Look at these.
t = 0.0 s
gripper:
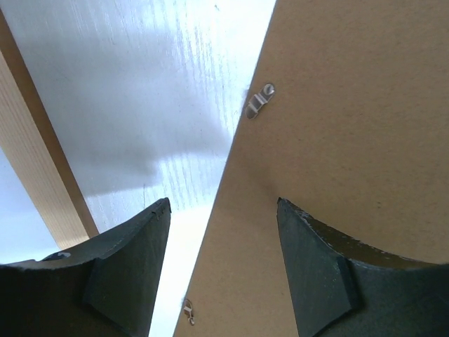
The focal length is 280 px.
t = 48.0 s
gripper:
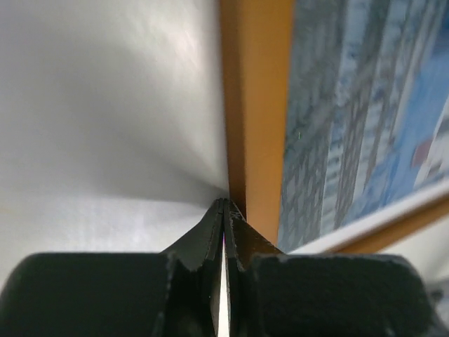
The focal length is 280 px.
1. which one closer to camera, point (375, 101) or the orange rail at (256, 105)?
orange rail at (256, 105)
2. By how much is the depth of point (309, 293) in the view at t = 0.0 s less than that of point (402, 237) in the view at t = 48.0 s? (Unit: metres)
0.168
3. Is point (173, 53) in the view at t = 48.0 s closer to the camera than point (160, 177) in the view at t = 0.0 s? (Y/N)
Y
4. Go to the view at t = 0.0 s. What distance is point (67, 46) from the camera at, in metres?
0.111
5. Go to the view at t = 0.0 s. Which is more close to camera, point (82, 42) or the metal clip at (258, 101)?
point (82, 42)
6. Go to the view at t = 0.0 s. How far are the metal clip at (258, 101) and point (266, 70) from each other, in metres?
0.015
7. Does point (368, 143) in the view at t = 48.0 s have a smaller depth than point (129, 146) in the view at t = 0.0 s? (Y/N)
N
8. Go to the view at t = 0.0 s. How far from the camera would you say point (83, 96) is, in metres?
0.121
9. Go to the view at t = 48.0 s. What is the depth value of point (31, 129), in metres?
0.098
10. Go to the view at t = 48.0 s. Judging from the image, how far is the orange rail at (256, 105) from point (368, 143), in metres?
0.093
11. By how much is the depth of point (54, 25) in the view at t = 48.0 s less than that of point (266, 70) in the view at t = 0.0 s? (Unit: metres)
0.047
